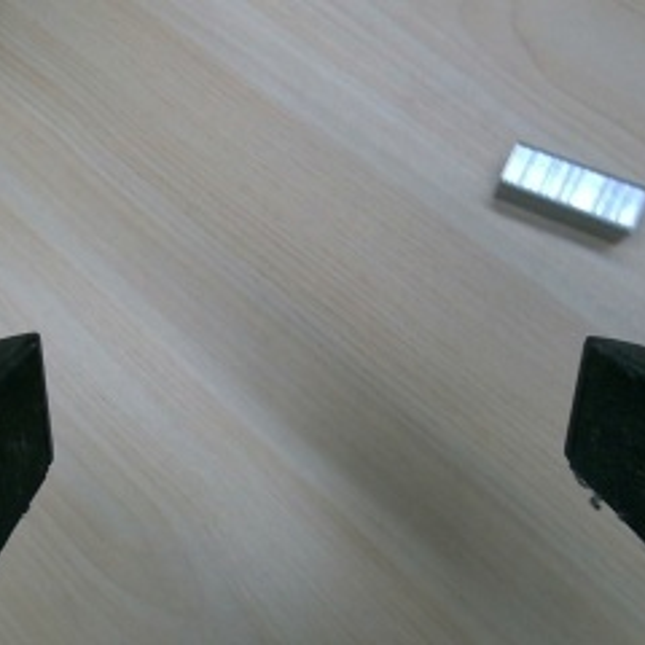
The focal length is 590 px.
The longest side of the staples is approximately 34 millimetres.
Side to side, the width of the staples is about 14 millimetres.
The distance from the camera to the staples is 147 millimetres.
